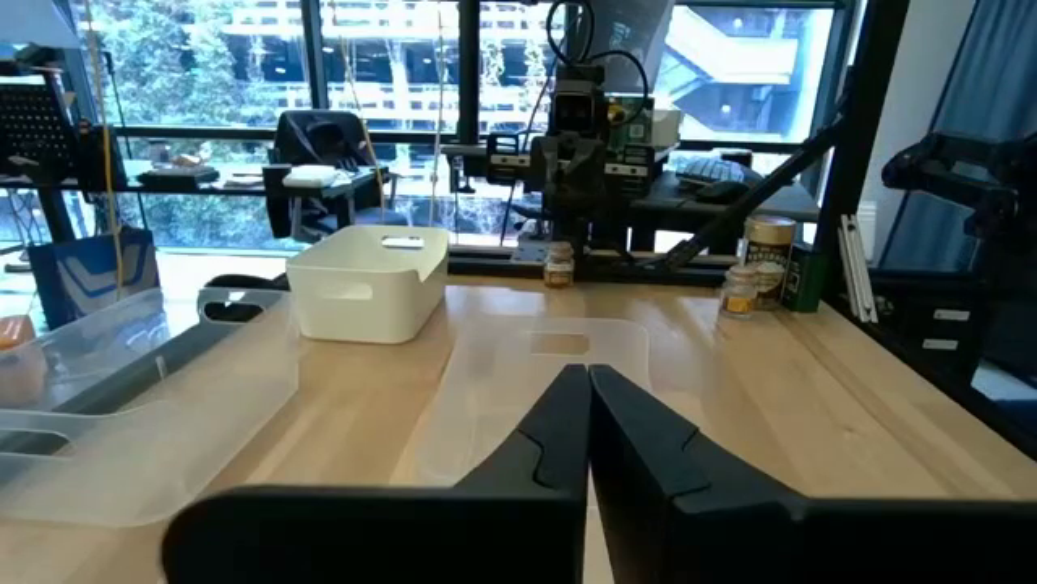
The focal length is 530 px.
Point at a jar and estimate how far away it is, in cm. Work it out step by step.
Location: (739, 284)
Opposite edges: (735, 317), (743, 266)
Size in pixels = sqrt((743 - 735)^2 + (317 - 266)^2) = 52 px
Physical size: about 6.2 cm
Distance from the camera = focal length * physical size / size in pixels = 530 * 6.2 / 52 = 63.2 cm
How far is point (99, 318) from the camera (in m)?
0.400
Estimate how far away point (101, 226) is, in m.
2.556
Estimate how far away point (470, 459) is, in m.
0.372
